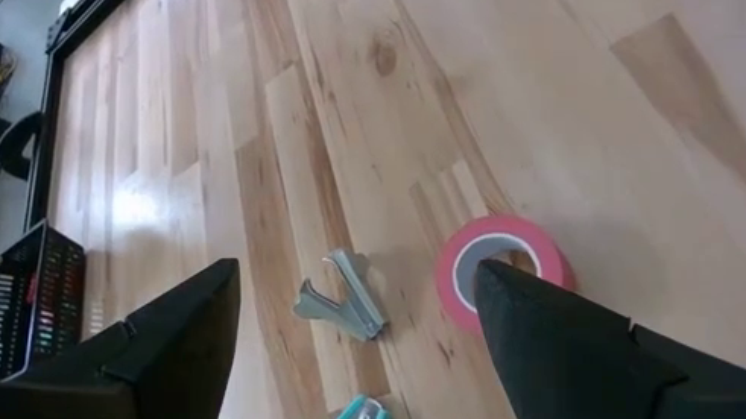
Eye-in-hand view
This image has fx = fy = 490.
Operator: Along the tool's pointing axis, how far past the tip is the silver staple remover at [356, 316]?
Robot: Estimated 15.4 centimeters.
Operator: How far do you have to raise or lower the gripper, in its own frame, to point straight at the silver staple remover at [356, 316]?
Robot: Roughly 10.5 centimeters down.
